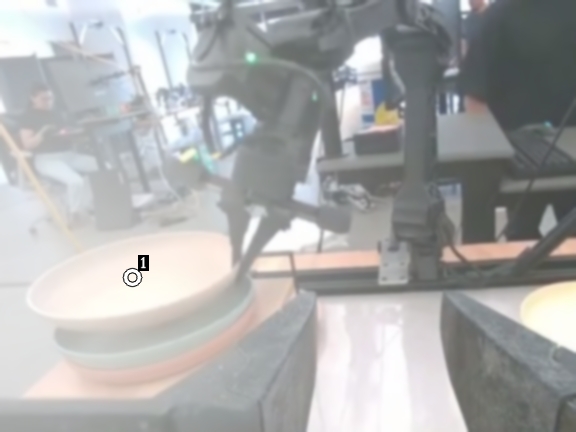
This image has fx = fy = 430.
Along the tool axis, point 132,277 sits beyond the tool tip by 0.335 m.
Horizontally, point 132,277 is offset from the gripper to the left.
